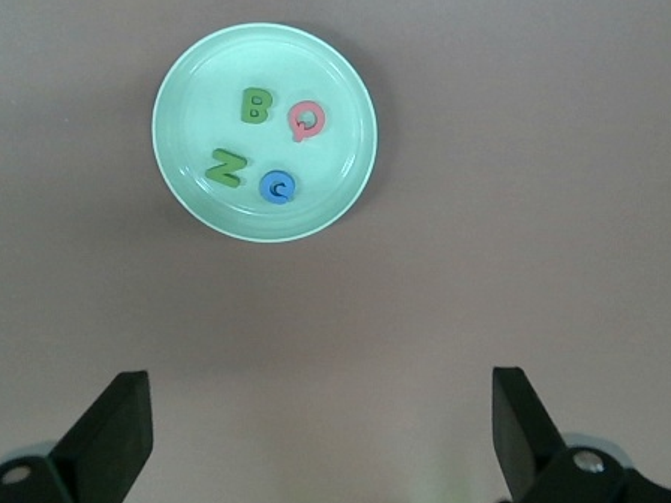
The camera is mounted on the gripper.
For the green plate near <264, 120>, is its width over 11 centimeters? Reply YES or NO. YES
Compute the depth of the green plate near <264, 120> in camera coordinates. 52.8 centimeters
